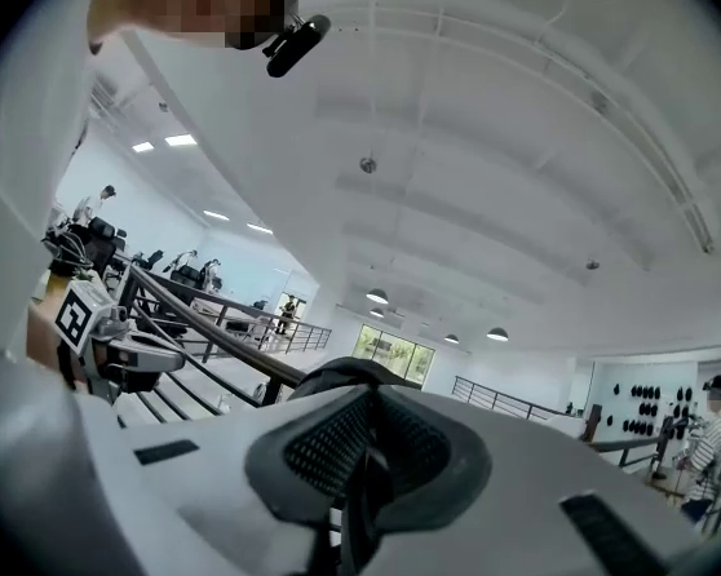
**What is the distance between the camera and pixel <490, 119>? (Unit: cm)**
138.8 centimeters

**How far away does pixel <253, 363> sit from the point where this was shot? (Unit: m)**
0.842 meters

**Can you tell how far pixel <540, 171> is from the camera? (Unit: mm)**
1553 millimeters

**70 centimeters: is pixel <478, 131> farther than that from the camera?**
Yes

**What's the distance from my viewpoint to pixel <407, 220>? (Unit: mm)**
3681 millimeters

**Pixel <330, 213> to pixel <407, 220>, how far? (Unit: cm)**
171.1 centimeters

